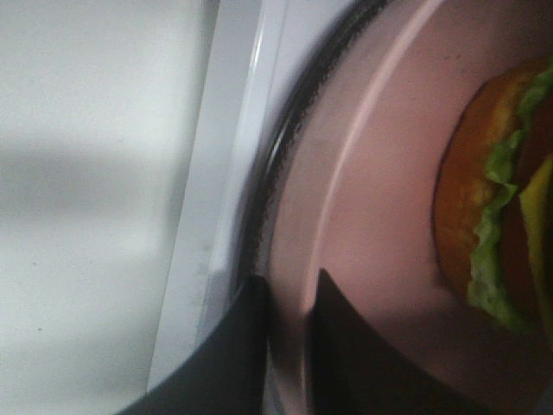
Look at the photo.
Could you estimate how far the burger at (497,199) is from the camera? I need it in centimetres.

14.3

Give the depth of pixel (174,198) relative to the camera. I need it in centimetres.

17.3

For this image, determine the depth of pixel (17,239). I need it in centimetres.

14.5

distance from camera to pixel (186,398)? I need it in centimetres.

6.4

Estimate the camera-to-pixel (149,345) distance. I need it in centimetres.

18.2

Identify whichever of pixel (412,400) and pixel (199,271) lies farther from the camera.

pixel (199,271)

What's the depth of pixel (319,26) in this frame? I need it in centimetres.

13.7

